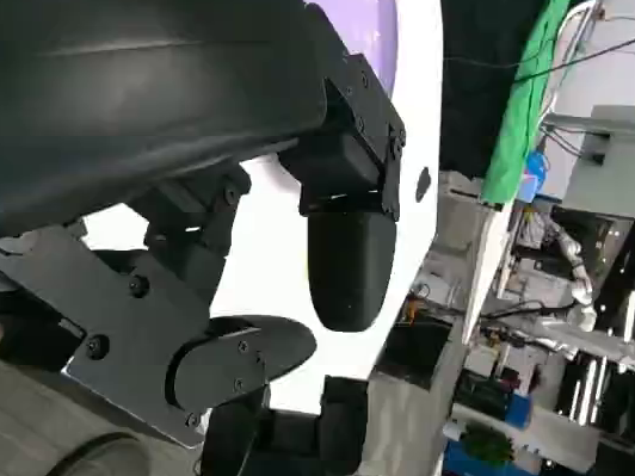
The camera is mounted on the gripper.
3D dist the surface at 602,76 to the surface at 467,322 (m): 1.3
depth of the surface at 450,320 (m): 2.7
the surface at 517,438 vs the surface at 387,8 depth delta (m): 4.0
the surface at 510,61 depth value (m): 0.9
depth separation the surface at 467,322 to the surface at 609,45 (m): 0.4
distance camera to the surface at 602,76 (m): 2.0
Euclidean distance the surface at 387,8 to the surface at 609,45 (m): 1.9
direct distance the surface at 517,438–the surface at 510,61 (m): 4.5
